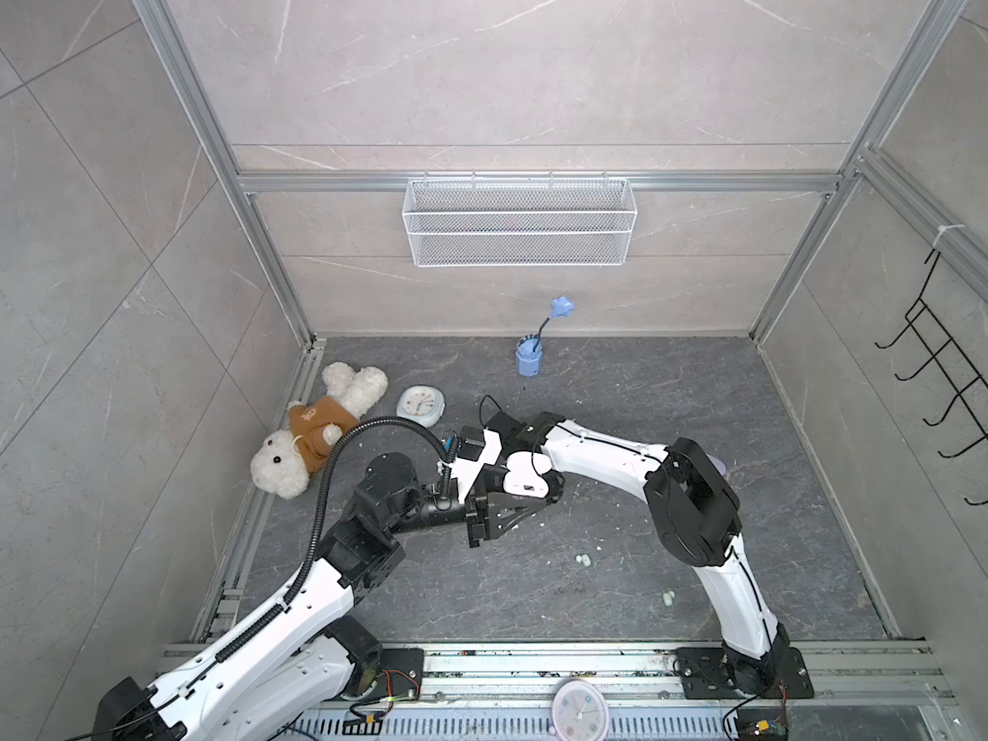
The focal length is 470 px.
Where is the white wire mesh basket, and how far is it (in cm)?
(584, 228), 89.9 cm
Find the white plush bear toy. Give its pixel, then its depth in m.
(353, 392), 0.979 m
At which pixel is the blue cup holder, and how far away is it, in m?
(529, 355), 1.094 m
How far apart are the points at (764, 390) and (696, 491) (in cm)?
67.6
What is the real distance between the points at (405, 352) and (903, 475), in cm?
104.9
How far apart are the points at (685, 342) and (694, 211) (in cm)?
34.8
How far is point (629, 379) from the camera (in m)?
1.148
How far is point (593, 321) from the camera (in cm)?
125.2
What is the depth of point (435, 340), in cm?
122.4
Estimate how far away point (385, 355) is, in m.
1.195
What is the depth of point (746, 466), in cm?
100.0
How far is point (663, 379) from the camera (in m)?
1.147
